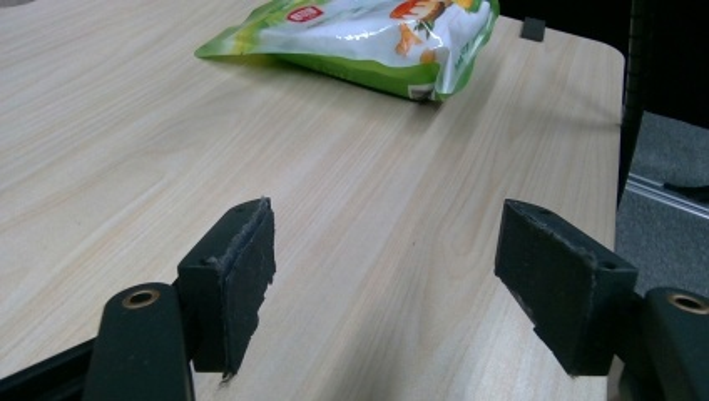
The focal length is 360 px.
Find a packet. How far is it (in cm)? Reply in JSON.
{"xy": [400, 45], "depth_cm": 22.9}
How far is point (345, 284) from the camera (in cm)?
16.5
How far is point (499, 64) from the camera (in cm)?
30.2
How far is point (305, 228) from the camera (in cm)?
18.4
